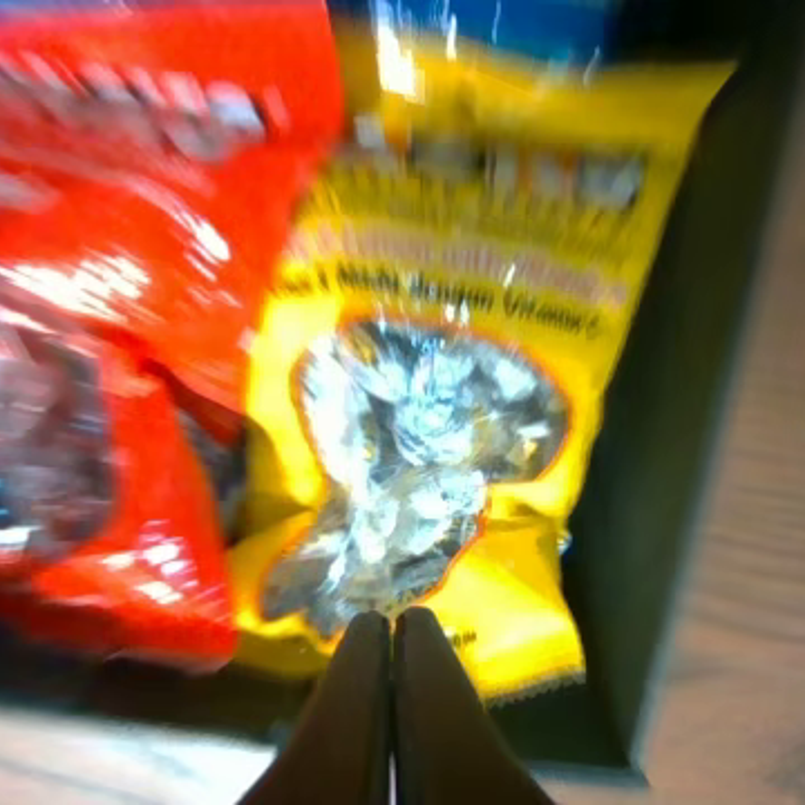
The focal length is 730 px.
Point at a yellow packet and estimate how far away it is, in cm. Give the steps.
Position in the image: (466, 264)
Edges: (266, 310), (602, 393)
Size in pixels = sqrt((602 - 266)**2 + (393 - 310)**2) = 346 px
Actual size ~ 7.5 cm
Depth = focal length * actual size / size in pixels = 730 * 7.5 / 346 = 15.8 cm
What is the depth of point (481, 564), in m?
0.17
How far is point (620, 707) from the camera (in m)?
0.16
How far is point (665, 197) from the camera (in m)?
0.16
